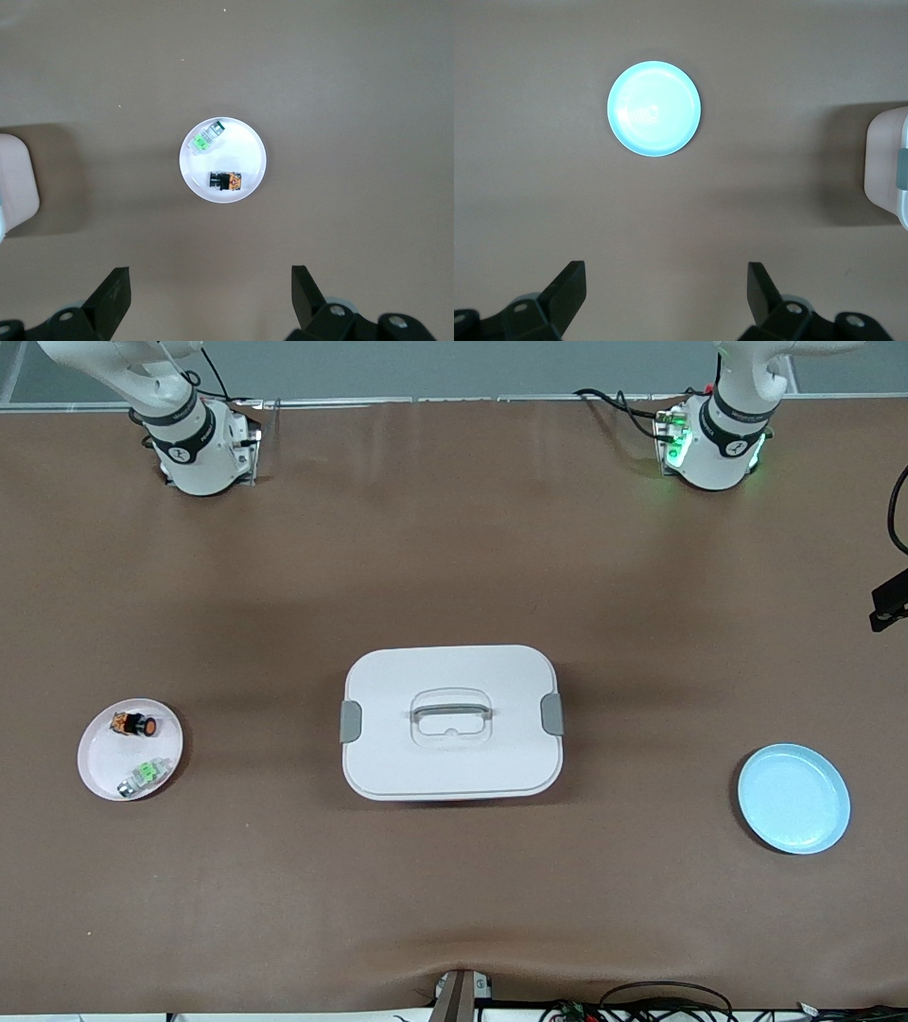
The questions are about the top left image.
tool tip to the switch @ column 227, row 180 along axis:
42.7 centimetres
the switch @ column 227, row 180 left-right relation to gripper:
right
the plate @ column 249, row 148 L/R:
right
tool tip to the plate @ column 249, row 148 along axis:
43.8 centimetres
